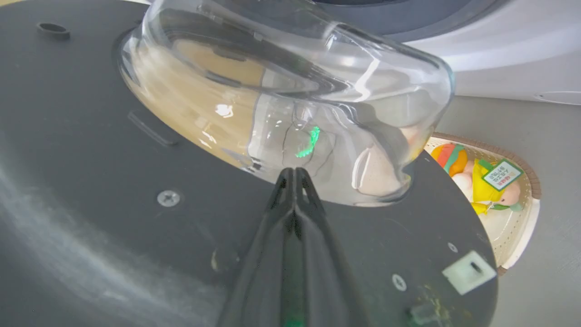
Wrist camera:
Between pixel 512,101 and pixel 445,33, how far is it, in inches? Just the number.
13
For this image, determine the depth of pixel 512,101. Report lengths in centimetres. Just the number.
44
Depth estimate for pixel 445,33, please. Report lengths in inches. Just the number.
10
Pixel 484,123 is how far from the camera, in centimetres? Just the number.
48
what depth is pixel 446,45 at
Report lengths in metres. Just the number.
0.27
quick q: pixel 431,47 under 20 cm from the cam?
Nope.
